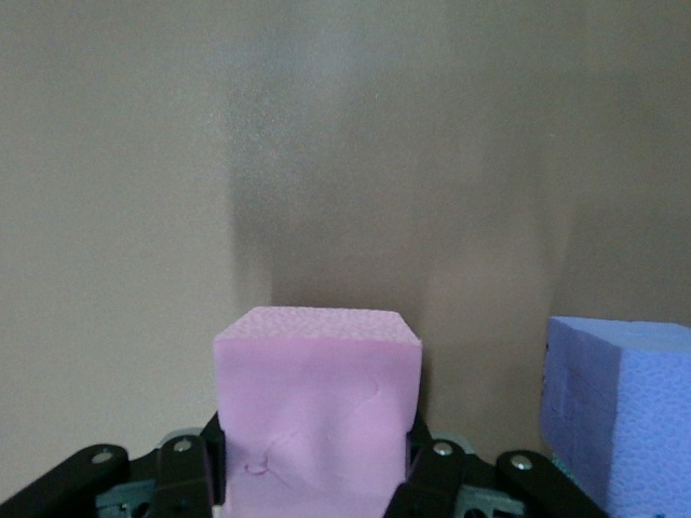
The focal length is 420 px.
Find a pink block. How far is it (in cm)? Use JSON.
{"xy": [317, 385], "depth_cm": 11.8}
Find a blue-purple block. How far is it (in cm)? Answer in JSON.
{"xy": [615, 416], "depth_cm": 14.2}
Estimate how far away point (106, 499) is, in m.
0.10
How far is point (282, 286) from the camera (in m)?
0.19
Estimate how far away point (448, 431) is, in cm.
20.0
